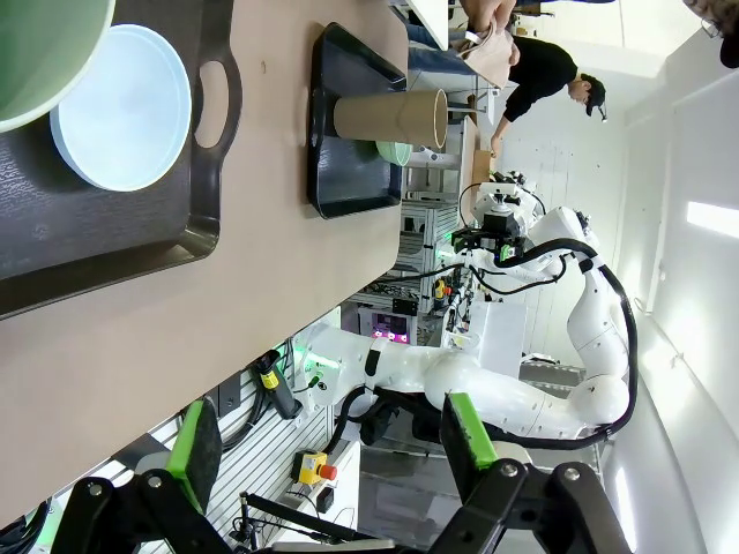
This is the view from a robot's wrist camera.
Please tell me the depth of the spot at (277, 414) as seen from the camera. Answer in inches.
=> Roughly 34.7 inches
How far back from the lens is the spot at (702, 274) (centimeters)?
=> Roughly 246.4 centimeters
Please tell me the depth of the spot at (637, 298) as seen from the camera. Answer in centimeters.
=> Roughly 384.7 centimeters
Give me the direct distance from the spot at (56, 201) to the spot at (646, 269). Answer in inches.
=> Roughly 185.8 inches
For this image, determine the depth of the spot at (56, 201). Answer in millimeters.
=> Roughly 235 millimeters
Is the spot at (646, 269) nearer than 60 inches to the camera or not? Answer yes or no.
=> No
